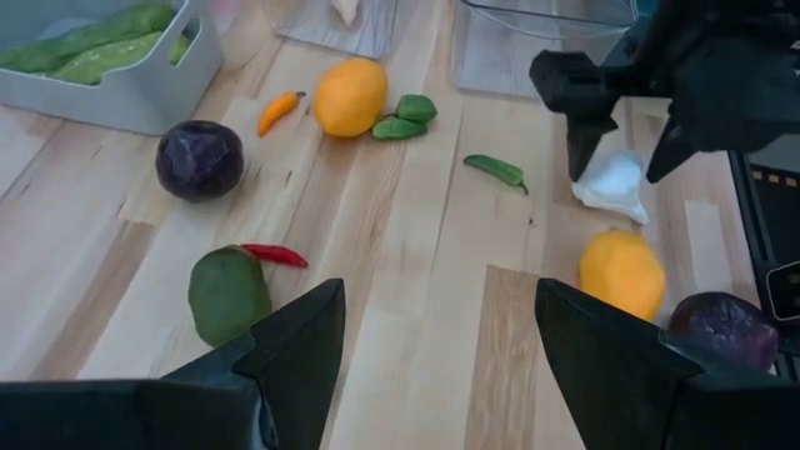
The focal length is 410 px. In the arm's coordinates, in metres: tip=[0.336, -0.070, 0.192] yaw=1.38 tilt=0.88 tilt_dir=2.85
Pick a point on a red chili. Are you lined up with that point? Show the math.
Red chili: pixel (276, 254)
Where the gripper would land, going straight down: (387, 398)
Gap right in the picture ≈ -0.088 m
Gap up in the picture ≈ 0.101 m
Picture right, in the arm's axes = (cos(yaw), sin(yaw)) = (cos(1.38), sin(1.38)) = (0.190, 0.982)
Picture up, in the arm's axes = (-sin(yaw), cos(yaw)) = (-0.982, 0.190)
Move = gap right * picture right + gap up * picture up = -0.088 * (0.190, 0.982) + 0.101 * (-0.982, 0.190) = (-0.116, -0.067) m
Target = tip + move = (0.336, -0.070) + (-0.116, -0.067) = (0.220, -0.137) m
Distance to move = sqrt((-0.116)^2 + (-0.067)^2) = 0.134 m
Lined up (within 0.02 m)? 0.134 >= 0.02, so no
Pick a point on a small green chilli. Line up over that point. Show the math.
Small green chilli: pixel (509, 174)
Where the gripper would land, going straight down: (387, 398)
Gap right in the picture ≈ 0.105 m
Gap up in the picture ≈ 0.184 m
Picture right, in the arm's axes = (cos(yaw), sin(yaw)) = (cos(1.38), sin(1.38)) = (0.190, 0.982)
Picture up, in the arm's axes = (-sin(yaw), cos(yaw)) = (-0.982, 0.190)
Move = gap right * picture right + gap up * picture up = 0.105 * (0.190, 0.982) + 0.184 * (-0.982, 0.190) = (-0.161, 0.138) m
Target = tip + move = (0.336, -0.070) + (-0.161, 0.138) = (0.175, 0.068) m
Distance to move = sqrt((-0.161)^2 + 0.138^2) = 0.212 m
Already lined up (within 0.02 m)? 0.212 >= 0.02, so no
